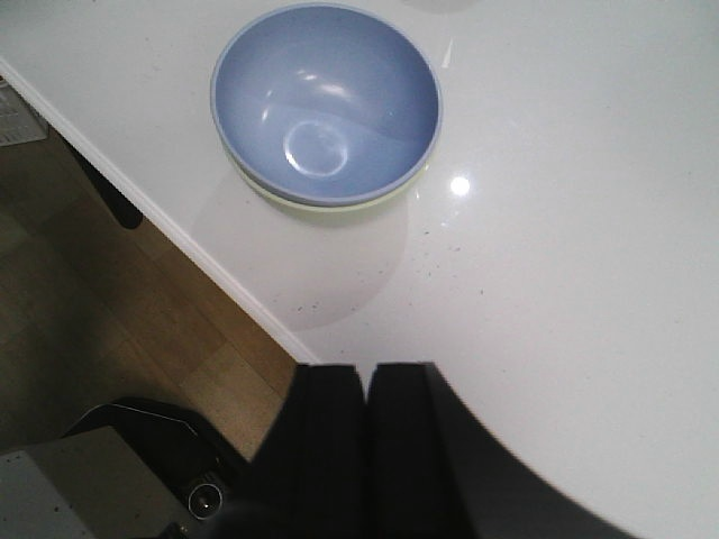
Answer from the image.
The estimated depth of pixel [495, 344] from the camera is 339mm.
As for pixel [608, 109] and pixel [403, 115], the farther away is pixel [608, 109].
The distance from the camera to pixel [591, 194] is 384mm.
From the lens, pixel [28, 176] is about 1348mm away.
